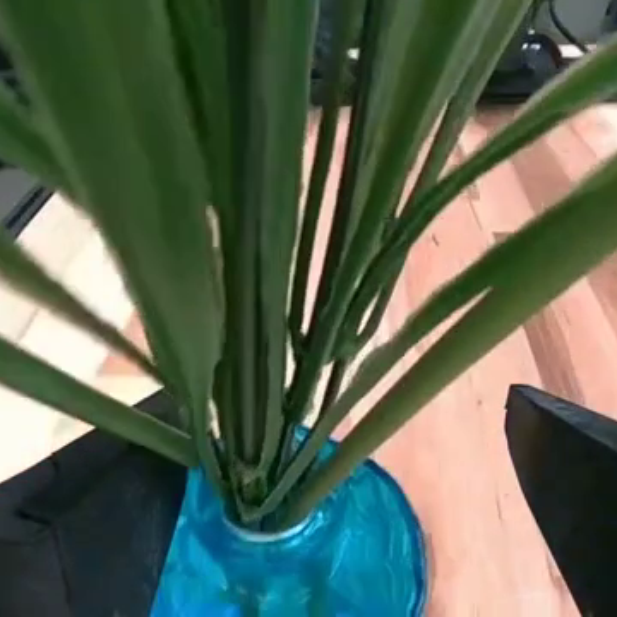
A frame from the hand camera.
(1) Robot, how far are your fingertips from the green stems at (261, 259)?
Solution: around 52 millimetres
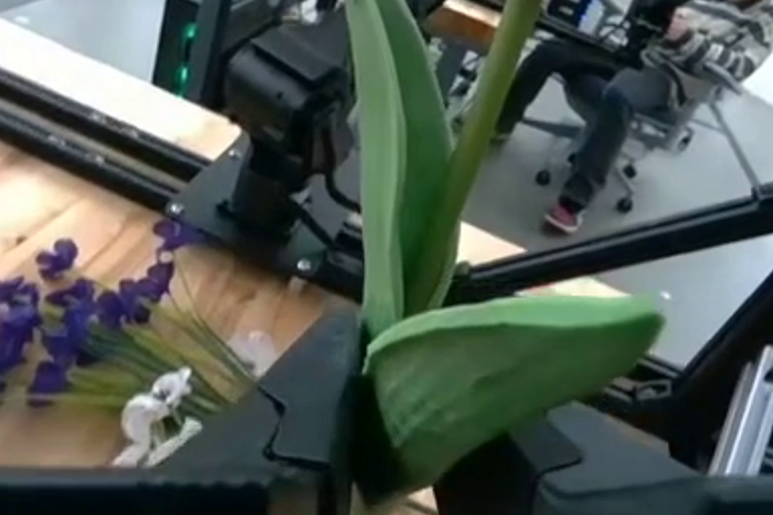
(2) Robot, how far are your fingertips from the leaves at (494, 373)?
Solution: around 42 millimetres
